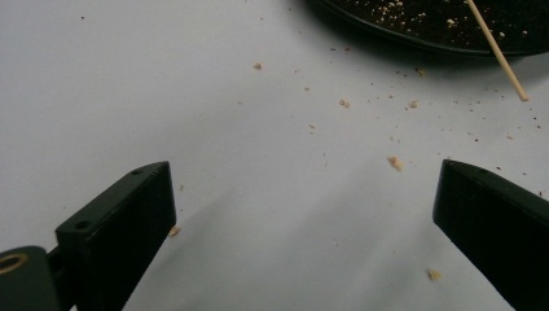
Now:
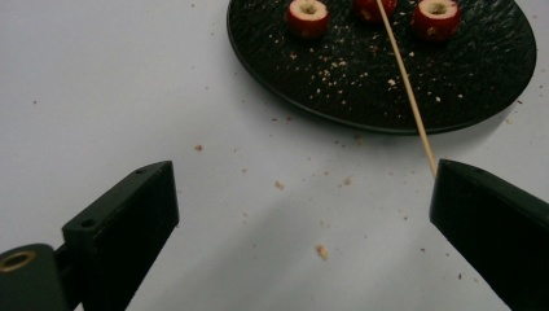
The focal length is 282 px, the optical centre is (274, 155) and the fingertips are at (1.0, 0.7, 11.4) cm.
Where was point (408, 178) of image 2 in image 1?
[474, 106]
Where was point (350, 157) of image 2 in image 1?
[412, 85]
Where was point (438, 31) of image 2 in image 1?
out of view
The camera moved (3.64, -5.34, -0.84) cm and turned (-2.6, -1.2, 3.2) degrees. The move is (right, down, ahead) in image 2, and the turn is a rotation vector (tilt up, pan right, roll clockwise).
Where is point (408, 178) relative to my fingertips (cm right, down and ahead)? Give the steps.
In image 1: (474, 106)
Lens distortion: small
With the camera's turn undone = (474, 106) rotated by (2.6, 1.2, -3.2) degrees = (482, 80)
Parallax in y = 80 - 178 = -98 px
Pixels from centre = 80 - 155 = -75 px
Depth = (focal length × move down - pixels from centre × move ahead) / parallax = (282 × (-5.34) - (-75) × (-0.84)) / (-98) = (-1505.88 - 63) / (-98) = -1568.88 / (-98) = 16.0 cm
Right of the camera = (x - centre x) × depth / focal length = (408 - 274) × 16.0 / 282 = 7.6 cm
Down from the camera = (y - centre y) × depth / focal length = (178 - 155) × 16.0 / 282 = 1.3 cm
From the fingertips = (right, down, depth) - fingertips = (7.6, 1.3, 16.0) - (1.0, 0.7, 11.4) = (6.6, 0.6, 4.6) cm
Would closing now pinch that exact spot? no
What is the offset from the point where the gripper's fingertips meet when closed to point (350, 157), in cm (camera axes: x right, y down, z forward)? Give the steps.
In image 1: (412, 85)
Lens distortion: small
With the camera's turn undone = (412, 85) rotated by (2.6, 1.2, -3.2) degrees = (417, 62)
Parallax in y = 62 - 157 = -95 px
Pixels from centre = 62 - 155 = -93 px
Depth = (focal length × move down - pixels from centre × move ahead) / parallax = (282 × (-5.34) - (-93) × (-0.84)) / (-95) = (-1505.88 - 78.12) / (-95) = -1584 / (-95) = 16.7 cm
Right of the camera = (x - centre x) × depth / focal length = (350 - 274) × 16.7 / 282 = 4.5 cm
Down from the camera = (y - centre y) × depth / focal length = (157 - 155) × 16.7 / 282 = 0.1 cm
From the fingertips = (right, down, depth) - fingertips = (4.5, 0.1, 16.7) - (1.0, 0.7, 11.4) = (3.5, -0.6, 5.3) cm
Would closing now pinch that exact spot? no
